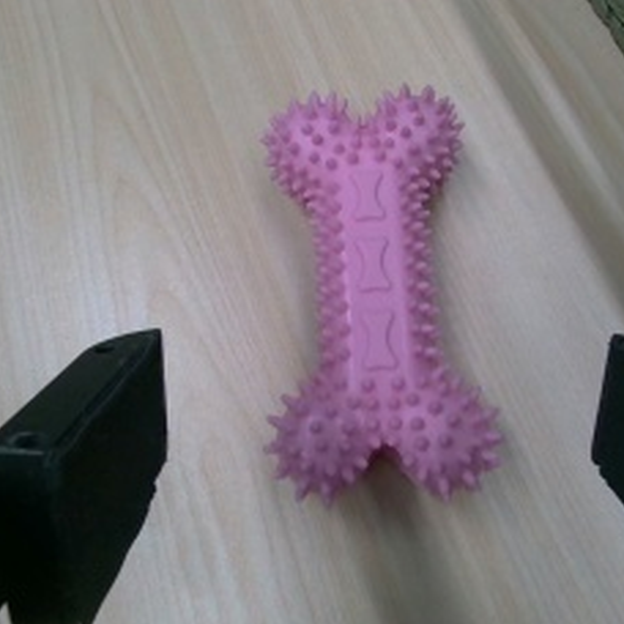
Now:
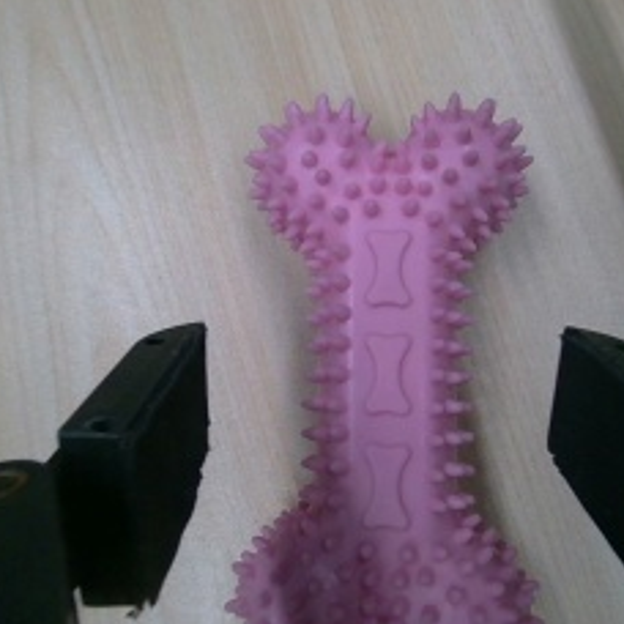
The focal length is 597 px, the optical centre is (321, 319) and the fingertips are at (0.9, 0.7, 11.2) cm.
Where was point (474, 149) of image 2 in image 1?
[421, 115]
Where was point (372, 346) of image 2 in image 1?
[360, 246]
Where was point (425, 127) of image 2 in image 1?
[386, 105]
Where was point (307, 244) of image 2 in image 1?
[308, 190]
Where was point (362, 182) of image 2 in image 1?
[345, 141]
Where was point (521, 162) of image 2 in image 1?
[455, 125]
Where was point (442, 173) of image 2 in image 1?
[399, 131]
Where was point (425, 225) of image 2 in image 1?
[391, 166]
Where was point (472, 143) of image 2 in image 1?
[419, 111]
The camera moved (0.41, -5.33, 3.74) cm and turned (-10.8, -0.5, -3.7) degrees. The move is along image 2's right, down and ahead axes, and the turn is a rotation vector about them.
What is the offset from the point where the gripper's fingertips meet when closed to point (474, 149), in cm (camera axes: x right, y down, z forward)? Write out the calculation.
In image 1: (421, 115)
Lens distortion: small
With the camera's turn undone = (421, 115) rotated by (10.8, 0.5, 3.7) degrees = (453, -13)
Parallax in y = -13 − 149 = -162 px
Pixels from centre = -13 − 319 = -332 px
Depth = (focal length × move down − pixels from centre × move ahead) / parallax = (597 × (-5.33) − (-332) × 3.74) / (-162) = (-3182.01 − (-1241.68)) / (-162) = -1940.33 / (-162) = 12.0 cm
Right of the camera = (x − centre x) × depth / focal length = (474 − 321) × 12.0 / 597 = 3.1 cm
Down from the camera = (y − centre y) × depth / focal length = (149 − 319) × 12.0 / 597 = -3.4 cm
Offset = (right, down, depth) − fingertips = (3.1, -3.4, 12.0) − (0.9, 0.7, 11.2) = (2.2, -4.1, 0.8) cm
Would closing now pinch that exact spot? no
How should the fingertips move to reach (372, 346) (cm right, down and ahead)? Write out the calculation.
In image 1: (360, 246)
Lens distortion: small
With the camera's turn undone = (360, 246) rotated by (10.8, 0.5, 3.7) degrees = (376, 131)
Parallax in y = 131 − 346 = -215 px
Pixels from centre = 131 − 319 = -188 px
Depth = (focal length × move down − pixels from centre × move ahead) / parallax = (597 × (-5.33) − (-188) × 3.74) / (-215) = (-3182.01 − (-703.12)) / (-215) = -2478.89 / (-215) = 11.5 cm
Right of the camera = (x − centre x) × depth / focal length = (372 − 321) × 11.5 / 597 = 1.0 cm
Down from the camera = (y − centre y) × depth / focal length = (346 − 319) × 11.5 / 597 = 0.5 cm
Offset = (right, down, depth) − fingertips = (1.0, 0.5, 11.5) − (0.9, 0.7, 11.2) = (0.1, -0.2, 0.3) cm
Would closing now pinch that exact spot? yes
